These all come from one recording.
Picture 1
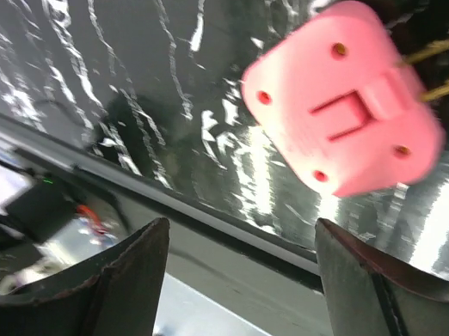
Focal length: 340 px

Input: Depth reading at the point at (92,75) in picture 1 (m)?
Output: 0.23 m
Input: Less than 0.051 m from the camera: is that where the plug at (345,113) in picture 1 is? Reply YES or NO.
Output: NO
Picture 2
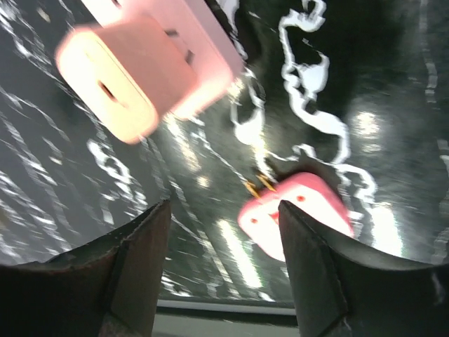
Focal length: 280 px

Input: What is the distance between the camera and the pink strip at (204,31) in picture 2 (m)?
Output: 0.12 m
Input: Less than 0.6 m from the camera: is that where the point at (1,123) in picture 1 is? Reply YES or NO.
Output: YES
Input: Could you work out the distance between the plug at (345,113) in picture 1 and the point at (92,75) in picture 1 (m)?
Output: 0.18 m
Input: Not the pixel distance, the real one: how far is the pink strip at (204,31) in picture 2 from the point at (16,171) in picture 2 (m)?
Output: 0.27 m
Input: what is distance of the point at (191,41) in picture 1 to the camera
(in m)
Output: 0.16 m
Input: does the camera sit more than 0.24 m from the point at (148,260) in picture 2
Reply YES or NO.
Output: NO
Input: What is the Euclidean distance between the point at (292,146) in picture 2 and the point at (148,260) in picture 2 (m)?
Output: 0.11 m
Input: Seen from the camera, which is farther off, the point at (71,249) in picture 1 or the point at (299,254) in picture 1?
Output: the point at (71,249) in picture 1
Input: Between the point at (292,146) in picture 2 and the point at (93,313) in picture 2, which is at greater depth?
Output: the point at (292,146) in picture 2
